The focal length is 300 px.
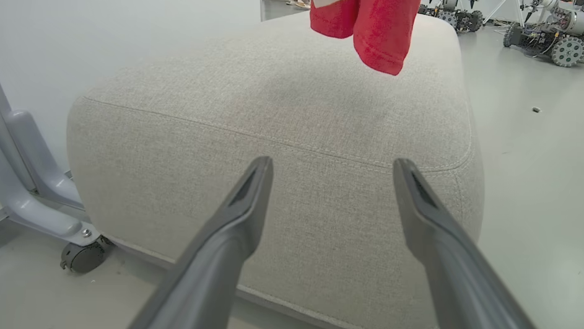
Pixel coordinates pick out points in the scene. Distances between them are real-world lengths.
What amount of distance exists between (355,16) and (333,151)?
0.444 ft

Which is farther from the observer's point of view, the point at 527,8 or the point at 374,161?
the point at 527,8

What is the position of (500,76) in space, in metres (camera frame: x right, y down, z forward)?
(1.144, -0.483, 1.520)

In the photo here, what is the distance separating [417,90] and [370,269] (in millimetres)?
226

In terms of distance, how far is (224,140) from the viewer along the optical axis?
1.088 feet

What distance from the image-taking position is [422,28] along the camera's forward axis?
2.413ft

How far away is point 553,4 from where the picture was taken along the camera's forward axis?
1822 millimetres

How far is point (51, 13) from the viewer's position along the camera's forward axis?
0.58 metres

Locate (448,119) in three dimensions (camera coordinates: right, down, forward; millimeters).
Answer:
(178, -51, 326)

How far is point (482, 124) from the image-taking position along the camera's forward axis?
1.05 metres

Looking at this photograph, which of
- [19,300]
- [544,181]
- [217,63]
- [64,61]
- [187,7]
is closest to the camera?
[217,63]

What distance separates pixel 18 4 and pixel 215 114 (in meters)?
0.48

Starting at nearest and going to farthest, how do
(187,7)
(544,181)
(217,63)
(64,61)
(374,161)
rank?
(374,161), (217,63), (64,61), (544,181), (187,7)

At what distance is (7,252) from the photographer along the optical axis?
60.0 centimetres

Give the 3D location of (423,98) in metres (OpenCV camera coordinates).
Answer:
(0.161, -0.081, 0.354)

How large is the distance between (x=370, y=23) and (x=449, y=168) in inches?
6.17

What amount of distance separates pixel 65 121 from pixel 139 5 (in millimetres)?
329

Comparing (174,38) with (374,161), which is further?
(174,38)

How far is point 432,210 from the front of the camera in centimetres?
7.7

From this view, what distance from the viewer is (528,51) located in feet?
6.33

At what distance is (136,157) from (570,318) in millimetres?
730

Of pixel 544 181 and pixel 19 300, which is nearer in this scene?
pixel 19 300

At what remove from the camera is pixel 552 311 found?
48.6cm
